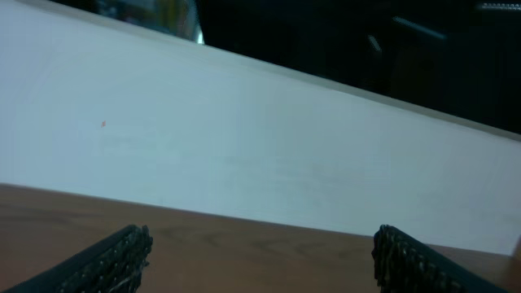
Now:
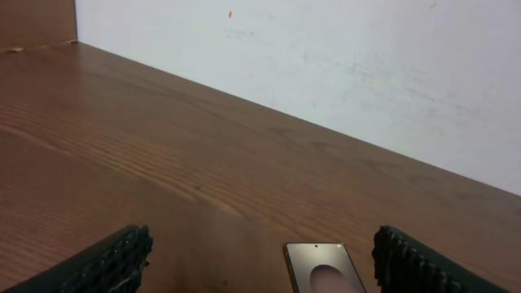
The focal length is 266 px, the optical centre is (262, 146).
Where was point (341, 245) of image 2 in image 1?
out of view
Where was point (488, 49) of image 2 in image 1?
[327, 134]
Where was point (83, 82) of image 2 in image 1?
out of view
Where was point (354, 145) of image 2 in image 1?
[244, 228]
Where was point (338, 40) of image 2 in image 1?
[212, 138]
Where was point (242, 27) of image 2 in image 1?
[118, 134]
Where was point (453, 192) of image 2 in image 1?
[333, 254]
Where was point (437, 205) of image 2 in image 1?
[320, 272]
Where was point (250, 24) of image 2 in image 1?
[126, 131]
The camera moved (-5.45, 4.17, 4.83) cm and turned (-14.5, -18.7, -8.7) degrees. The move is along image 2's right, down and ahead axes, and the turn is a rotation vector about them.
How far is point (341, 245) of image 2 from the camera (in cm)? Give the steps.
Match in image 1: out of view, so can't triangulate
Depth by eye ≈ 31.3 cm
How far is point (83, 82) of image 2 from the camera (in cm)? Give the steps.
Match in image 1: out of view, so can't triangulate
Depth by eye ≈ 47.7 cm
